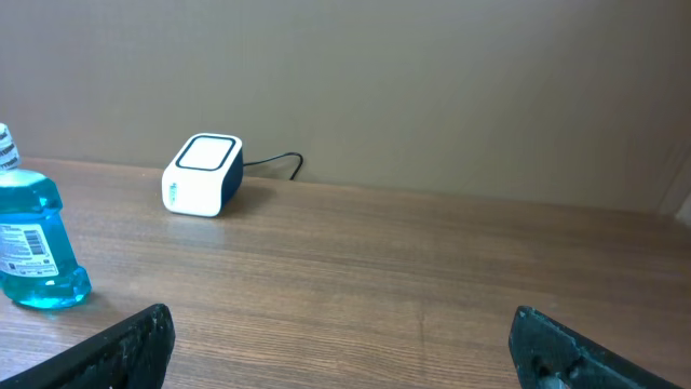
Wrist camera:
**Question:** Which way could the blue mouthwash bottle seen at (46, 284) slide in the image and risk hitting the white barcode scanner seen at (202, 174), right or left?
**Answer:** Right

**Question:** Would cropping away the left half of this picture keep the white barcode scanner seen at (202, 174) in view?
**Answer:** No

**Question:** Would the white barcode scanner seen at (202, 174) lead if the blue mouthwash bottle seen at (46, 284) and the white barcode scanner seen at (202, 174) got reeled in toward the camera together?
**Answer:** No

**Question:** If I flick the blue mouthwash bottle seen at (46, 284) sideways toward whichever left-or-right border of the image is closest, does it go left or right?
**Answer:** Left

